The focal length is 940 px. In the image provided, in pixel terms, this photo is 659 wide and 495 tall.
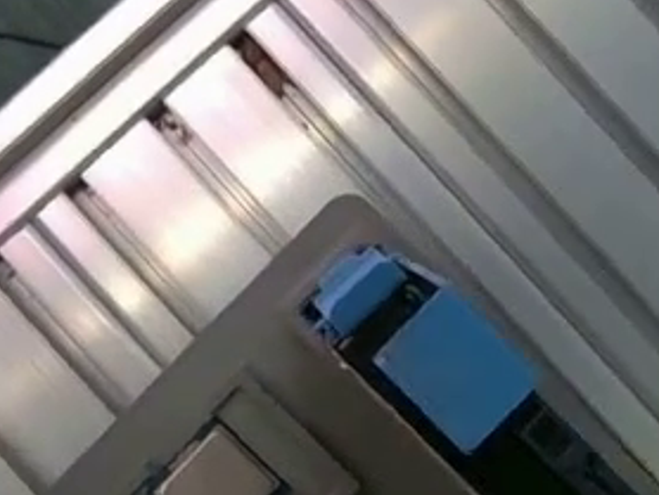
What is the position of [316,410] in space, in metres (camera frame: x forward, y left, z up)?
(0.326, 0.004, -0.056)

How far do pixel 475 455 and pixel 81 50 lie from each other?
8.87 inches

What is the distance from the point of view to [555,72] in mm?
342

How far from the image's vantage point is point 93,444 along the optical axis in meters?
0.34

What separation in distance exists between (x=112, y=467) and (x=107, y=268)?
0.07 metres

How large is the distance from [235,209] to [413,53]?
0.09 m

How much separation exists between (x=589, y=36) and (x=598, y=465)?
200 mm

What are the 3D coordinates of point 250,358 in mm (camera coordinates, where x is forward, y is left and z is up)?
(327, 27, -38)

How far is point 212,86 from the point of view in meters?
0.34

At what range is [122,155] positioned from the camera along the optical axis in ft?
1.11

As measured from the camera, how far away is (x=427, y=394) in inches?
7.00

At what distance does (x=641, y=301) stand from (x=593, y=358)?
0.03m

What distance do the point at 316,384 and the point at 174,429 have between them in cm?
5.1

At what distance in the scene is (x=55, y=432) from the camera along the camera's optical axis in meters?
0.34

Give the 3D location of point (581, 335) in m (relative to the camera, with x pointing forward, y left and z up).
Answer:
(0.339, -0.091, -0.032)

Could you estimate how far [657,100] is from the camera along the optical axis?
0.34 meters

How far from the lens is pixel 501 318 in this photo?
1.103 ft

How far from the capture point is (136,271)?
13.41 inches
